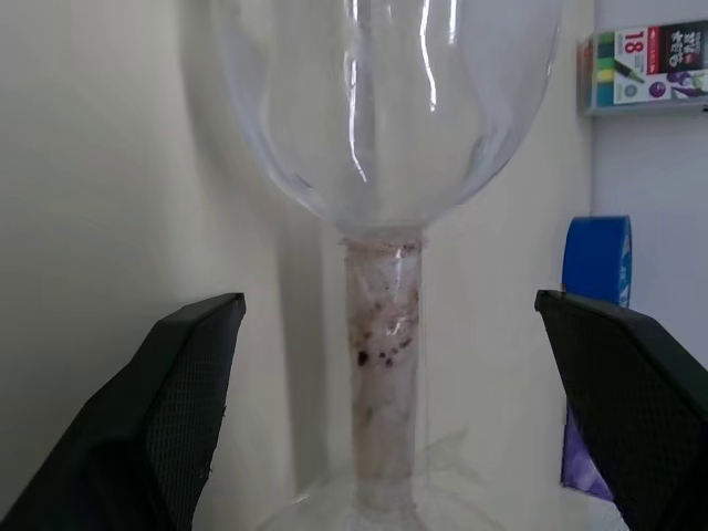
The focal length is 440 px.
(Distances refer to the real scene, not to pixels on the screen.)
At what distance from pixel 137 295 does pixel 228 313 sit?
19 millimetres

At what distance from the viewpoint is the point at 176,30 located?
0.089 metres

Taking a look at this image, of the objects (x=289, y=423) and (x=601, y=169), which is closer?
(x=289, y=423)

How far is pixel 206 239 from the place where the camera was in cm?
9.5

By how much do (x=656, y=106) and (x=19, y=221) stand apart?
486mm

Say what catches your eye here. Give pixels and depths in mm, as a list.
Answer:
- stem (382, 366): 101 mm

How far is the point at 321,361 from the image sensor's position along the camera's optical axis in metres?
0.128

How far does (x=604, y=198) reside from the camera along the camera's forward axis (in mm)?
505

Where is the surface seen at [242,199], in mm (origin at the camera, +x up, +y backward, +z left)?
(15, -103, 25)

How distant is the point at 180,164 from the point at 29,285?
0.036 meters

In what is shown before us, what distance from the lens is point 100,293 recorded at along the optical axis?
0.077 meters

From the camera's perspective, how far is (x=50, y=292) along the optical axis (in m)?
0.071

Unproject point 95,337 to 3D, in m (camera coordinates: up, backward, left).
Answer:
(-0.013, -0.077, 0.045)

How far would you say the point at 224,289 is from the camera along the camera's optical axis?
100 millimetres

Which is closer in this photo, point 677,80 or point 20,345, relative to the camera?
point 20,345

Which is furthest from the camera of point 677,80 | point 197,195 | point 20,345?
point 677,80

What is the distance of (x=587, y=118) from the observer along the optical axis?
0.471 metres

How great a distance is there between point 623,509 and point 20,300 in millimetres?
104
